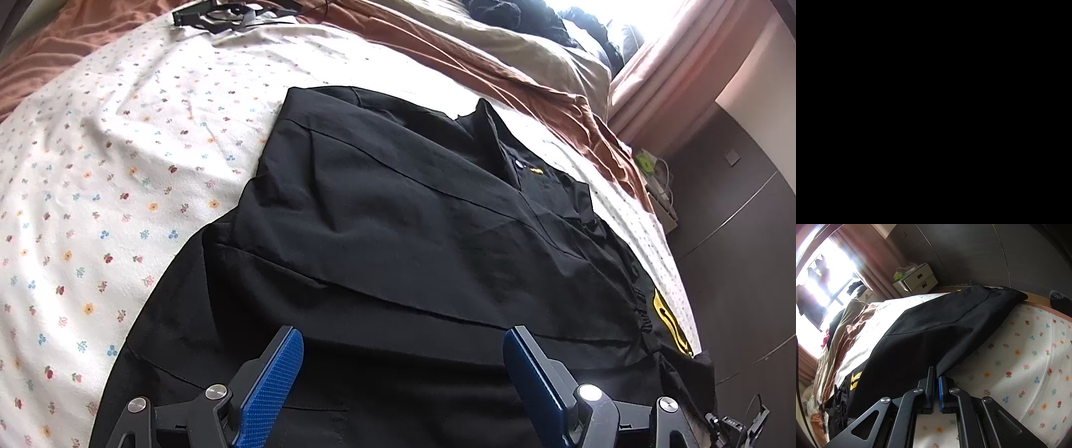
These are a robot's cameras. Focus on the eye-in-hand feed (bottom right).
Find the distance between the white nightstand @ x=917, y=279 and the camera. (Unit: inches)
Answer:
~39.4 in
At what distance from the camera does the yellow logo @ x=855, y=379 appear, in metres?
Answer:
~0.225 m
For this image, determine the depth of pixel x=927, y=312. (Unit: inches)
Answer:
~7.1 in
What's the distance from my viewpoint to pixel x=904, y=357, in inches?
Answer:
~5.3 in
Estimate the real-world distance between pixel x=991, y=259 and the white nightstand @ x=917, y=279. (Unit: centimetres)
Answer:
~78.9 cm
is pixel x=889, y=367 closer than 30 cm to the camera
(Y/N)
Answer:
Y
